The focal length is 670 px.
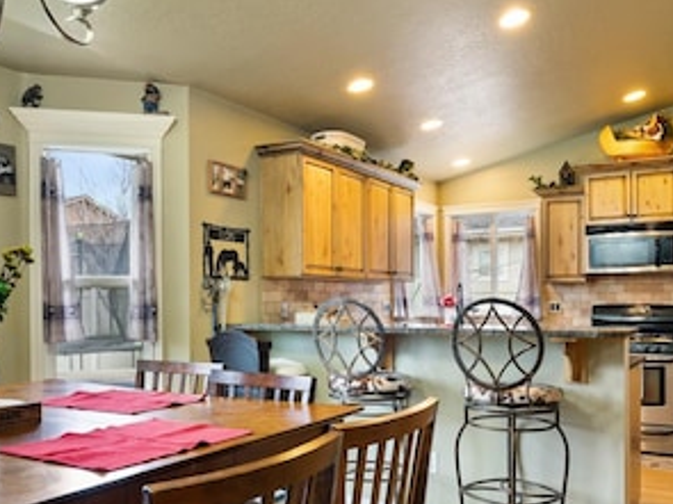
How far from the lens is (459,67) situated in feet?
15.4

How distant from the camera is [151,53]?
3.91m

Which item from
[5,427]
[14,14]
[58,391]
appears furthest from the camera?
[14,14]

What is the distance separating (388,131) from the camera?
590 cm

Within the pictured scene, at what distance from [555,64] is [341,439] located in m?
4.39

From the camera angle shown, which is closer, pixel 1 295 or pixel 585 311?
pixel 1 295

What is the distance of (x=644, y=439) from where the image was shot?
203 inches

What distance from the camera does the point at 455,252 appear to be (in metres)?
7.51

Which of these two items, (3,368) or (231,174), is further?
(231,174)

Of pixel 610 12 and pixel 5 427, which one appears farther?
pixel 610 12

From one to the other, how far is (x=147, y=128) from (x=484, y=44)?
2.18 metres

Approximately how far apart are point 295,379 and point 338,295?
3.59 meters

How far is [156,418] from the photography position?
1.78 metres

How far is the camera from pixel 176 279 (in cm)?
425

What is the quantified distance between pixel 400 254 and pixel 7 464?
204 inches

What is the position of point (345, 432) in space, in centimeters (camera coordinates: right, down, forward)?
(2, 32, 115)

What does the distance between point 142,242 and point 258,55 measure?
1333 millimetres

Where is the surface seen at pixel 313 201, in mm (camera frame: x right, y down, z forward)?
(-159, -344, 4919)

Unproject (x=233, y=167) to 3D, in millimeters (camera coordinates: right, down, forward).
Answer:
(-702, -561, 4709)

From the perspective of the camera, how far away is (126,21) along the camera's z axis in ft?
11.6

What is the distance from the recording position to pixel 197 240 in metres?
4.32

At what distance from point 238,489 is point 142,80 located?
12.4 ft

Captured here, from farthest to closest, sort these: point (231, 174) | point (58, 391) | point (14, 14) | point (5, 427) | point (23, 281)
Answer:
1. point (231, 174)
2. point (23, 281)
3. point (14, 14)
4. point (58, 391)
5. point (5, 427)
